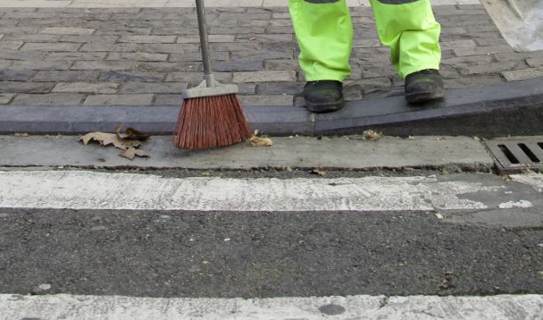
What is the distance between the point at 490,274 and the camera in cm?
287

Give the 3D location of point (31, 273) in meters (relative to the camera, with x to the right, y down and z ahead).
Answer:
(-0.70, 0.33, 2.95)

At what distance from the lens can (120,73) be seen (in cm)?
493

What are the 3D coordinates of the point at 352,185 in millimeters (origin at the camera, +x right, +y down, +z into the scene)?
(297, 93, 3665)

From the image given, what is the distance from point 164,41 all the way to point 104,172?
1.76 meters

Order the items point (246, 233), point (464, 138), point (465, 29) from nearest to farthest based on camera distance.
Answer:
point (246, 233), point (464, 138), point (465, 29)

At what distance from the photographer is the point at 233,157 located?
3.99m

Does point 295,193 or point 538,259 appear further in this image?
point 295,193

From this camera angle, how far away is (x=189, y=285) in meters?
2.86

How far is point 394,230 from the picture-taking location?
10.5ft

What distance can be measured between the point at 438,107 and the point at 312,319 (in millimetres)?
1827

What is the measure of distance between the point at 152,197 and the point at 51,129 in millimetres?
928

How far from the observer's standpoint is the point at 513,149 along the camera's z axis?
4.02m

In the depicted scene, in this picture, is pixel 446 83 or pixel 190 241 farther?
pixel 446 83

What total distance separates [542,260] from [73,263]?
1.40 metres

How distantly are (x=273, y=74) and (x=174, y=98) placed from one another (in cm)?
58

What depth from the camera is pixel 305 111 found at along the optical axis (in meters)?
4.35

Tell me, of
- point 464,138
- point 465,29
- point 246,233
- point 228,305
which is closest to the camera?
point 228,305

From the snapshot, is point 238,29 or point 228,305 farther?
point 238,29

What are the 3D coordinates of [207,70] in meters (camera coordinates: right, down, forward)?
(-0.26, -0.37, 4.09)

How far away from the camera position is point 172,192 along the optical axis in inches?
142

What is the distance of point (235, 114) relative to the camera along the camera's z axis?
408 centimetres

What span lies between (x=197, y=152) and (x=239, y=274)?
3.88ft
